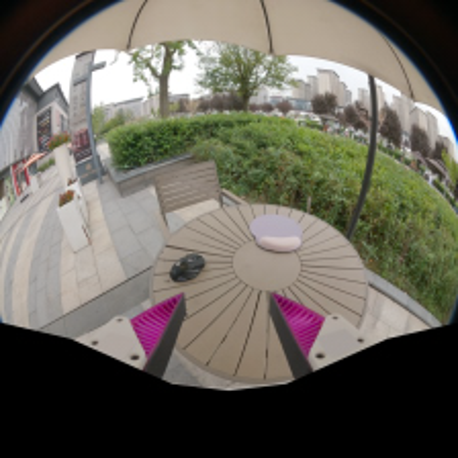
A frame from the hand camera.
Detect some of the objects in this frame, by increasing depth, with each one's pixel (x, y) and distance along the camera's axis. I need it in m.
- purple mouse pad: [266, 225]; 0.784 m
- wooden chair: [197, 182]; 1.280 m
- green hedge: [146, 142]; 2.853 m

